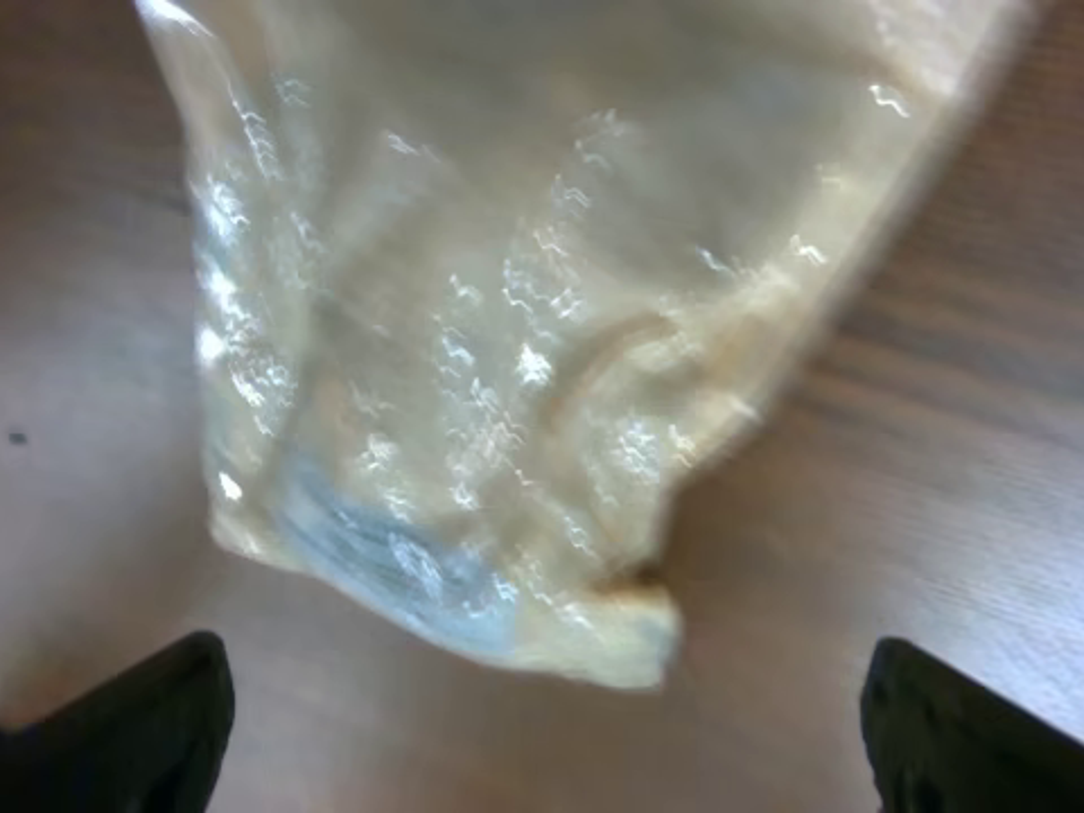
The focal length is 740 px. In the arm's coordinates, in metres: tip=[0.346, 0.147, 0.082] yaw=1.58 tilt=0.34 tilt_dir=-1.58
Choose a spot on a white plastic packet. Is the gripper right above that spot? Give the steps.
White plastic packet: at (547, 199)
Spot straight below the gripper: (677, 403)
Offset right in the picture ≈ -0.033 m
Offset up in the picture ≈ 0.044 m
Picture right, in the arm's axes = (cos(yaw), sin(yaw)) = (cos(1.58), sin(1.58)) = (-0.009, 1.000)
Picture up, in the arm's axes = (-sin(yaw), cos(yaw)) = (-1.000, -0.009)
Move = offset right · picture right + offset up · picture up = -0.033 · (-0.009, 1.000) + 0.044 · (-1.000, -0.009) = (-0.044, -0.033) m
New position = tip + move = (0.346, 0.147) + (-0.044, -0.033) = (0.302, 0.114) m
Distance to move = √((-0.044)² + (-0.033)²) = 0.055 m
Lined up (within 0.02 m)? 0.055 ≥ 0.02, so no
